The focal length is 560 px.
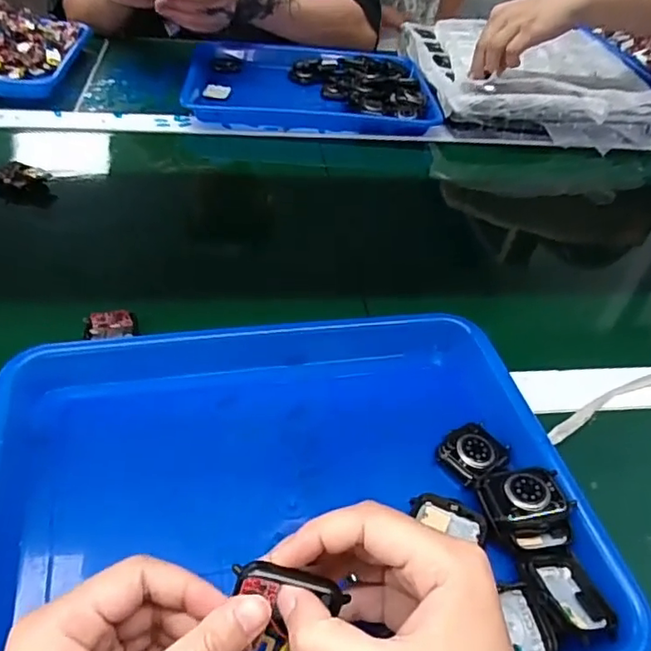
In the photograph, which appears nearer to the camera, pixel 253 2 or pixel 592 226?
pixel 253 2

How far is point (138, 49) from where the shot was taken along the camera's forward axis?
0.90m

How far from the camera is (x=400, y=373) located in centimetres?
40.4

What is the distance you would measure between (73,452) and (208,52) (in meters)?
0.71

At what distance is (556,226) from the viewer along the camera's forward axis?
39.31 inches

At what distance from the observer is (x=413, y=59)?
846 mm

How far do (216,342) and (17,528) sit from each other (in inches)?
6.24

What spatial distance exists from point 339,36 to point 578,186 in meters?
0.42

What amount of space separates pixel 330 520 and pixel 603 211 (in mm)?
937

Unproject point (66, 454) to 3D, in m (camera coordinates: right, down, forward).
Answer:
(-0.152, 0.076, 0.328)

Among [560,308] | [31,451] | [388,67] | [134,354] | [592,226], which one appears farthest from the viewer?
[560,308]

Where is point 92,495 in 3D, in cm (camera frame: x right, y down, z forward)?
(-13.3, 9.7, 32.0)

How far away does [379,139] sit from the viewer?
2.414ft

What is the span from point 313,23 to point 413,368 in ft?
2.13

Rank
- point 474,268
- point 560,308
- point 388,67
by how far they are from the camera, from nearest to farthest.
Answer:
point 388,67 < point 560,308 < point 474,268

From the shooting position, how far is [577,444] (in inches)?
15.67

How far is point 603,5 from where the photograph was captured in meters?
0.68

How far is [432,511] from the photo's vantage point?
33.1cm

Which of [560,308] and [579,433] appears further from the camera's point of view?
[560,308]

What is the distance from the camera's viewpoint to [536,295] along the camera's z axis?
2009mm

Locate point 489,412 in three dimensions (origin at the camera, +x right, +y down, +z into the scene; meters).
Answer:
(0.111, 0.059, 0.380)

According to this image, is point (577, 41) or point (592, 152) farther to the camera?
point (577, 41)
